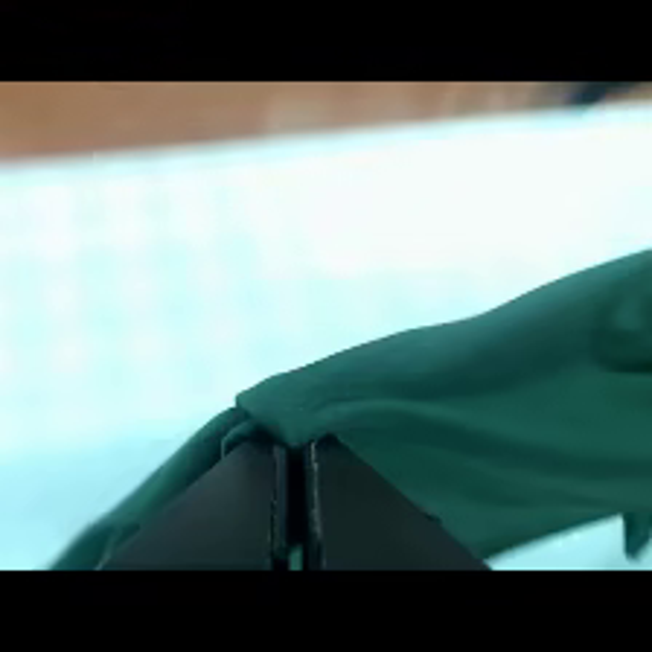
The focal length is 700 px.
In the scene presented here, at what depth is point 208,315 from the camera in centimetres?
73.6

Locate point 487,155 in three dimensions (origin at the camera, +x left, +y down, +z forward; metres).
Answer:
(-0.247, -0.244, 0.938)

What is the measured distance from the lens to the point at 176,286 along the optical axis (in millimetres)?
752

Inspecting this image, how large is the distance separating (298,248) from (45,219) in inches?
11.26

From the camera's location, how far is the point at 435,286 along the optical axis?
31.37 inches

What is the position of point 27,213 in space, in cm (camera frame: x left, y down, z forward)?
(31.0, -13.9, 78.4)

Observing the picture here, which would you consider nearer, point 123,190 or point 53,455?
point 53,455

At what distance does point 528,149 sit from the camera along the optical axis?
0.955 meters

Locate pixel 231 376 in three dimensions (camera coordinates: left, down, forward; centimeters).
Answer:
(7.2, 4.0, 69.7)

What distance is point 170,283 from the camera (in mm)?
754

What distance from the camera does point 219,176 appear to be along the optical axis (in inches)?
33.66

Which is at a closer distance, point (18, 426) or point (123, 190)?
point (18, 426)

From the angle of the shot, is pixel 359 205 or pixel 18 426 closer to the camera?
pixel 18 426

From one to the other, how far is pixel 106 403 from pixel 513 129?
26.57 inches

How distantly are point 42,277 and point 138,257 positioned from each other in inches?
4.02

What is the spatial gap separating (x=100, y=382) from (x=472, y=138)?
60.1 cm

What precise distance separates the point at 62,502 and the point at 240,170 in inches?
17.87

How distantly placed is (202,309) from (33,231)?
213mm

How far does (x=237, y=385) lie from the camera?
693 millimetres

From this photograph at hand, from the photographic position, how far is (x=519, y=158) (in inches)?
37.12

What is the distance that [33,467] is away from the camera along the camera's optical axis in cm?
62.2
